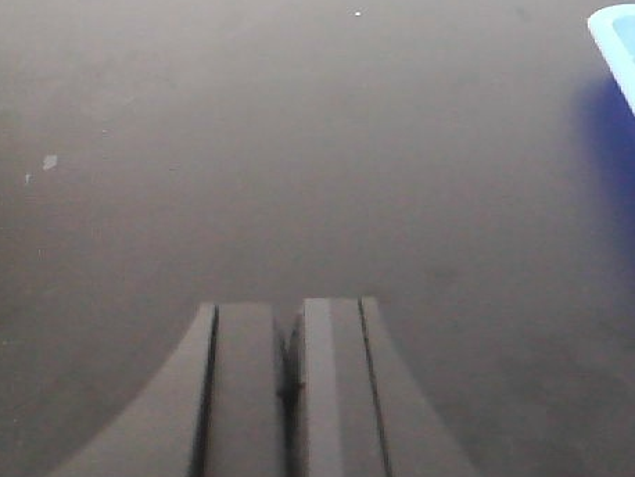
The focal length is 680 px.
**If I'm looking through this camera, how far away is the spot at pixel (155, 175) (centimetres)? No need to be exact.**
Roughly 38 centimetres from the viewpoint.

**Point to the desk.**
(275, 122)

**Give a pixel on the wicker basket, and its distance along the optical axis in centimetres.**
This image doesn't seem to have a wicker basket in it.

